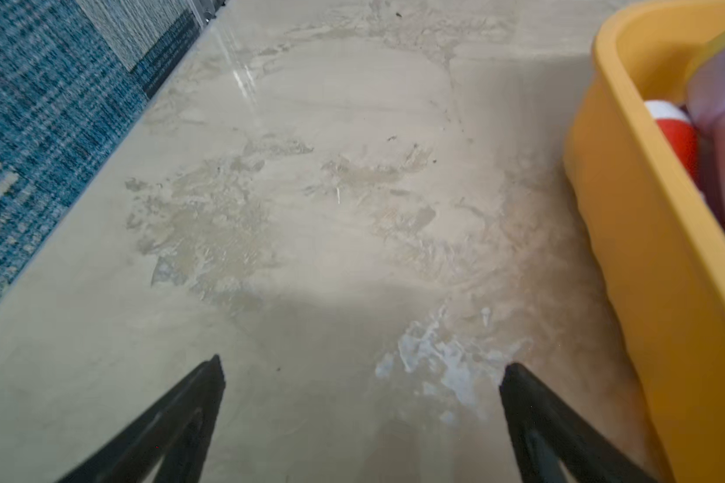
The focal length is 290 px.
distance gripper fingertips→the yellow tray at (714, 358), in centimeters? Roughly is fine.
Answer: Roughly 10 cm
